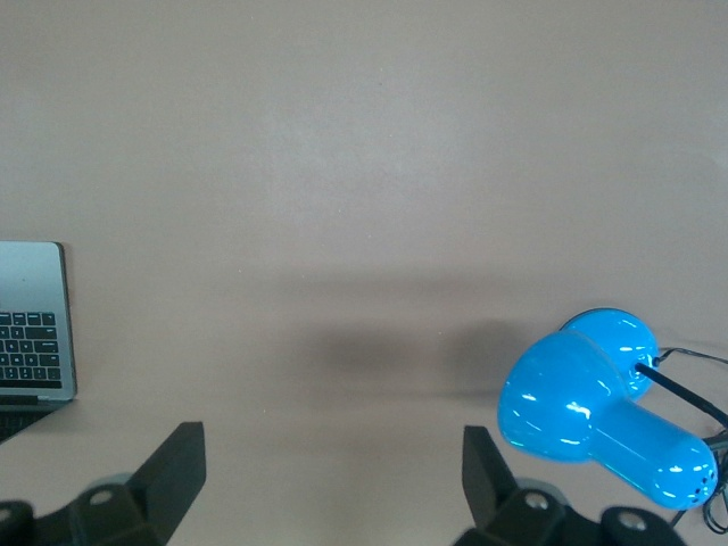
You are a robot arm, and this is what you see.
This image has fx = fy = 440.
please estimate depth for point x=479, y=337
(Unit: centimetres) 57.1 cm
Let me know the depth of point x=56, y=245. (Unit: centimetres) 54.8 cm
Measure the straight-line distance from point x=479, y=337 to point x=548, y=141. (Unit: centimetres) 25.7 cm
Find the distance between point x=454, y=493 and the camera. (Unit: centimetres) 60.6 cm
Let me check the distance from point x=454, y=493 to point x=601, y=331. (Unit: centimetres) 29.5 cm
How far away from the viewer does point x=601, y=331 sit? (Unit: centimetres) 56.1 cm
